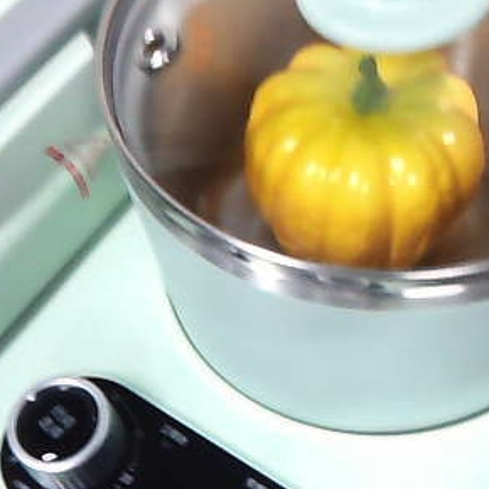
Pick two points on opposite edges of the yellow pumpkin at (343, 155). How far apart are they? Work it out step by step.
Physical size ~ 7.7 cm
Opposite edges: (245, 149), (482, 164)
Size in pixels = sqrt((482 - 245)**2 + (164 - 149)**2) = 237 px
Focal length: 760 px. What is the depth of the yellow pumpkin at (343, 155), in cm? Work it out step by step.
Distance = focal length * physical size / size in pixels = 760 * 7.7 / 237 = 24.7 cm
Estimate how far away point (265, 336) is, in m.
0.208
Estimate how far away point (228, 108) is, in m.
0.266
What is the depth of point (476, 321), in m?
0.186
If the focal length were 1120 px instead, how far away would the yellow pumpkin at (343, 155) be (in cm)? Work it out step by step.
Distance = focal length * physical size / size in pixels = 1120 * 7.7 / 237 = 36.4 cm
